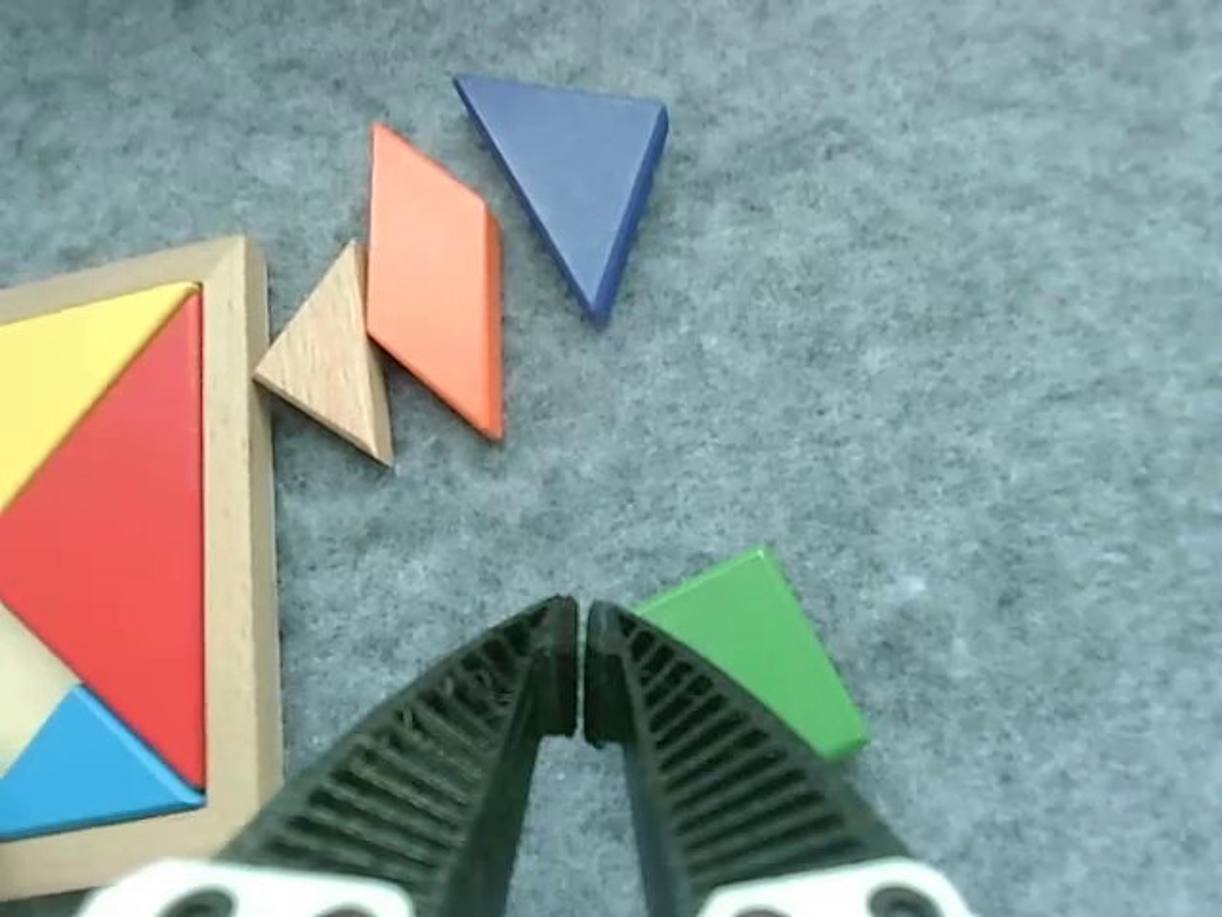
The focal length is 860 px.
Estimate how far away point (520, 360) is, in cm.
17.0
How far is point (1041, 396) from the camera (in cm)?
15.3
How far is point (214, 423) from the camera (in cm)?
16.5
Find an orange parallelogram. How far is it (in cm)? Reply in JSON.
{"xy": [434, 279], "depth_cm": 16.8}
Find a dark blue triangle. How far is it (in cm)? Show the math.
Location: (573, 165)
Opposite edges: (523, 204), (668, 120)
Span in the image = √((668 - 523)² + (204 - 120)²) = 168 px
Actual span ≈ 3.3 cm
Depth = focal length × actual span / span in the image = 860 × 3.3 / 168 = 16.9 cm
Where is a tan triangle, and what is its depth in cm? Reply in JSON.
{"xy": [335, 363], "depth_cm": 16.6}
